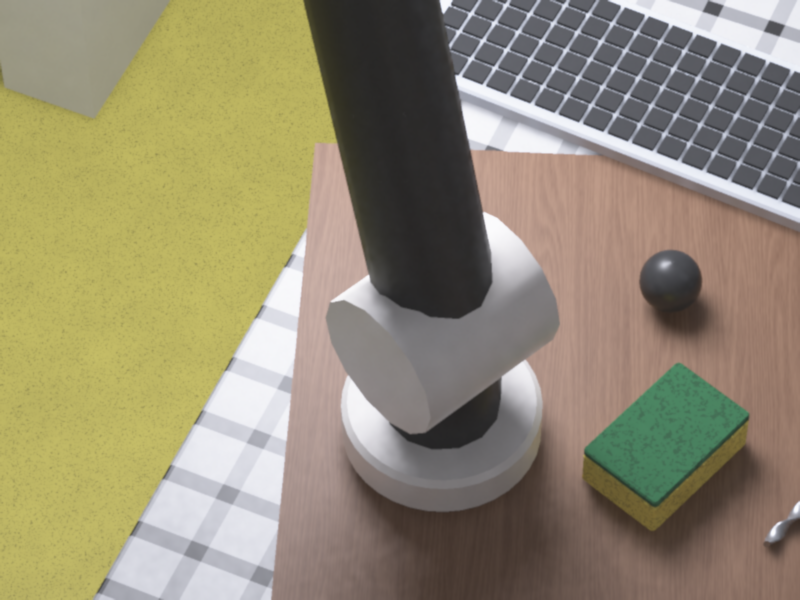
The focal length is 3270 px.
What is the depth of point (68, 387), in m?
3.22
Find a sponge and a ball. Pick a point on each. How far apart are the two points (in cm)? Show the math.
Sponge: pixel (665, 446), depth ≈ 212.0 cm
Ball: pixel (670, 281), depth ≈ 219.4 cm
Gap across the image ≈ 10.8 cm
Depth gap = 219.4 - 212.0 = 7.4 cm
Distance = √(gap across the image² + depth gap²) = √(10.8² + 7.4²) = 13.1 cm
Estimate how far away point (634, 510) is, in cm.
211.9
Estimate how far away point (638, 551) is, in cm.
211.4
